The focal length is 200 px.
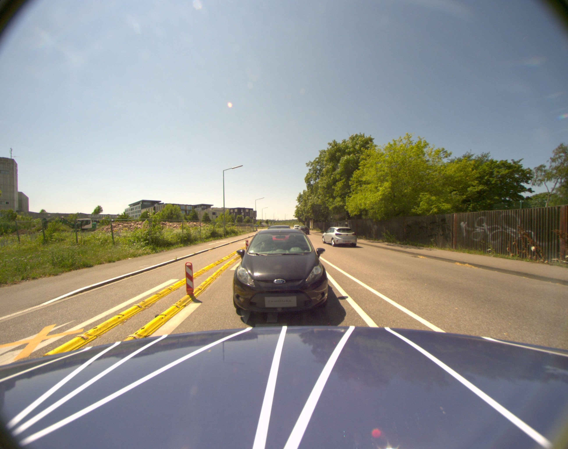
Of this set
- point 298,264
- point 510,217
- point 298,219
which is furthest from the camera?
point 298,219

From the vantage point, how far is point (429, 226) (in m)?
12.7

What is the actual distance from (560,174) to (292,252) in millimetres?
76331

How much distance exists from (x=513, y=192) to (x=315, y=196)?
151 feet

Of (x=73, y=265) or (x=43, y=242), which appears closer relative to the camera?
(x=73, y=265)

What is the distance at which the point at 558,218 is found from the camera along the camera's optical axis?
7002 millimetres

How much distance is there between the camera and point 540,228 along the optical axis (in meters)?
7.47

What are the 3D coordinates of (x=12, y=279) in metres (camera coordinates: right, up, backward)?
(-7.67, -1.49, -5.61)

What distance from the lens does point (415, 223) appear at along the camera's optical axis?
13.8 meters

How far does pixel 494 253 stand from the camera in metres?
8.97

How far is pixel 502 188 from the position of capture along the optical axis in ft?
142

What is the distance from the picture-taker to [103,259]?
8.54 meters

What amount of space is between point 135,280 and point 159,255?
5.25 metres

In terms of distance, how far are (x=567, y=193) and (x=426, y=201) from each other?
69222 millimetres

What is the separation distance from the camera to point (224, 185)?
24316 mm

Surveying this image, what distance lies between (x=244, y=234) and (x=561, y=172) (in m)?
73.2

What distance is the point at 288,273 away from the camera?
10.8 ft

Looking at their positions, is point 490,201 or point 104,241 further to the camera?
point 490,201

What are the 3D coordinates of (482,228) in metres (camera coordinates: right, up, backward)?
(9.42, -0.08, -9.51)

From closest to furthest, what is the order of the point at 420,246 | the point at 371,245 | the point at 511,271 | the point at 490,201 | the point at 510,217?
the point at 511,271
the point at 510,217
the point at 420,246
the point at 371,245
the point at 490,201

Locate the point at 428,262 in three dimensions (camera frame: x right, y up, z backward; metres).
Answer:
(6.54, -1.65, -9.13)

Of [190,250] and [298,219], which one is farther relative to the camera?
[298,219]

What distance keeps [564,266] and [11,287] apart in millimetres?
16838
